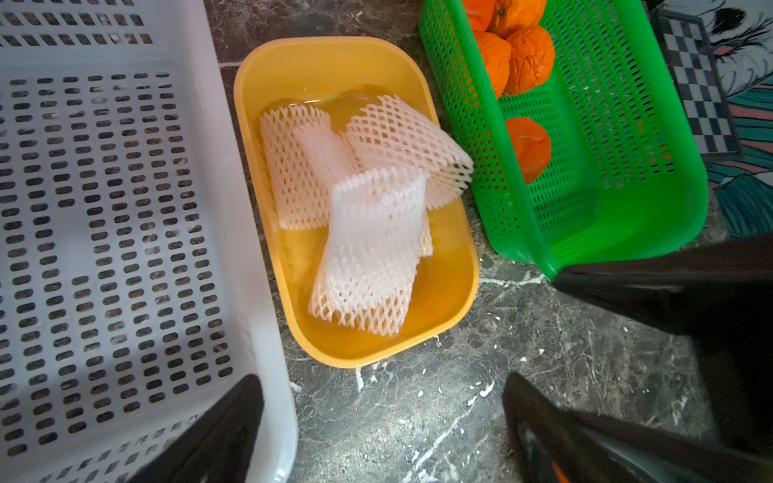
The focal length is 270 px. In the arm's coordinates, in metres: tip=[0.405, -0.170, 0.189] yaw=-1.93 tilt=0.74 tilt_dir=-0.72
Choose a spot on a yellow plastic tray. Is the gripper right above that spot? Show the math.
Yellow plastic tray: pixel (315, 67)
Spot straight below the gripper: (330, 336)
Gap right in the image ~ -0.022 m
Gap up in the image ~ 0.219 m
Image right, in the arm's axes = (cos(yaw), sin(yaw)) = (cos(-1.93), sin(-1.93)) = (-0.352, -0.936)
Image up, in the arm's axes = (-sin(yaw), cos(yaw)) = (0.936, -0.352)
Move = gap right * image right + gap up * image up = -0.022 * (-0.352, -0.936) + 0.219 * (0.936, -0.352) = (0.213, -0.056) m
Target = tip + move = (0.405, -0.170) + (0.213, -0.056) = (0.618, -0.226) m
Distance to move = sqrt(0.213**2 + (-0.056)**2) = 0.220 m
Lined up (within 0.02 m)? 0.220 >= 0.02, so no
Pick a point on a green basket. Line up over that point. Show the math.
Green basket: pixel (616, 202)
Spot straight below the gripper: (330, 336)
Gap right in the image ~ 0.367 m
Gap up in the image ~ 0.139 m
Image right, in the arm's axes = (cos(yaw), sin(yaw)) = (cos(-1.93), sin(-1.93)) = (-0.352, -0.936)
Image up, in the arm's axes = (-sin(yaw), cos(yaw)) = (0.936, -0.352)
Move = gap right * image right + gap up * image up = 0.367 * (-0.352, -0.936) + 0.139 * (0.936, -0.352) = (0.001, -0.392) m
Target = tip + move = (0.405, -0.170) + (0.001, -0.392) = (0.406, -0.562) m
Distance to move = sqrt(0.001**2 + (-0.392)**2) = 0.392 m
Already lined up (within 0.02 m)? 0.392 >= 0.02, so no
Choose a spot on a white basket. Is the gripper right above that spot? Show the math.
White basket: pixel (138, 323)
Spot straight below the gripper: (330, 336)
Gap right in the image ~ -0.145 m
Gap up in the image ~ 0.012 m
Image right, in the arm's axes = (cos(yaw), sin(yaw)) = (cos(-1.93), sin(-1.93)) = (-0.352, -0.936)
Image up, in the arm's axes = (-sin(yaw), cos(yaw)) = (0.936, -0.352)
Move = gap right * image right + gap up * image up = -0.145 * (-0.352, -0.936) + 0.012 * (0.936, -0.352) = (0.062, 0.131) m
Target = tip + move = (0.405, -0.170) + (0.062, 0.131) = (0.467, -0.039) m
Distance to move = sqrt(0.062**2 + 0.131**2) = 0.145 m
Lined up (within 0.02 m)? 0.145 >= 0.02, so no
